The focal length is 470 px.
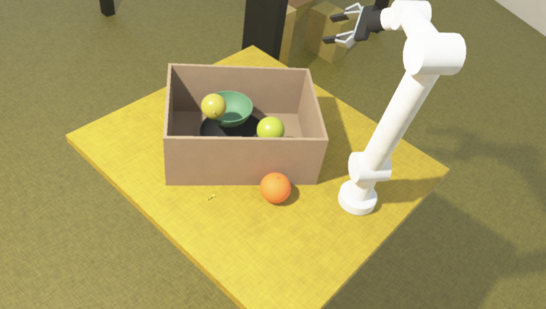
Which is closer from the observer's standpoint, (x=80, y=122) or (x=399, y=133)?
(x=399, y=133)

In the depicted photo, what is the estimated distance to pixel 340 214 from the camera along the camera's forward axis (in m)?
1.222

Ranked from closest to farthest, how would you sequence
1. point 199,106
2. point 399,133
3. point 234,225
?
point 399,133, point 234,225, point 199,106

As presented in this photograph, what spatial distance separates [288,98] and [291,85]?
49mm

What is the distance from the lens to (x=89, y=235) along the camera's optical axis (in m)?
2.061

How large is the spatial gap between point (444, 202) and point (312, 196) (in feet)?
4.767

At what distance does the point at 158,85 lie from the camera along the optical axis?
9.317 ft

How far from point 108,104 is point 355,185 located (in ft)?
6.242

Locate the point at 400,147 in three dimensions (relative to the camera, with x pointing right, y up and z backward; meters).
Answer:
(0.387, 0.021, -1.432)

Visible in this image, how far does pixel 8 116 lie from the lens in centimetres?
250.4

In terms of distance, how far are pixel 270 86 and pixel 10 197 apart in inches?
57.79

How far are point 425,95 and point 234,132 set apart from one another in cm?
61.7

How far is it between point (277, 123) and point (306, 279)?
0.411 meters

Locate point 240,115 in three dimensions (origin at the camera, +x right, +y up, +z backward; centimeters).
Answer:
(-9.3, 11.2, -134.8)

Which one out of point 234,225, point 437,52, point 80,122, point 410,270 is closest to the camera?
point 437,52

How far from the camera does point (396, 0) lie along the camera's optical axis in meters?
1.224

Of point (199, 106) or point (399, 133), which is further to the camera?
point (199, 106)

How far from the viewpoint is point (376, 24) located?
4.209 ft

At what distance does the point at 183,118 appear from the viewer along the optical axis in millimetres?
1398

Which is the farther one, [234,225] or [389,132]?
[234,225]

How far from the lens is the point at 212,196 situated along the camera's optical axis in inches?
47.46

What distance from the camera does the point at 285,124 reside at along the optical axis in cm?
143.6

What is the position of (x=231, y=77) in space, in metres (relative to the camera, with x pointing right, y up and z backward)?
(-0.119, 0.221, -1.350)
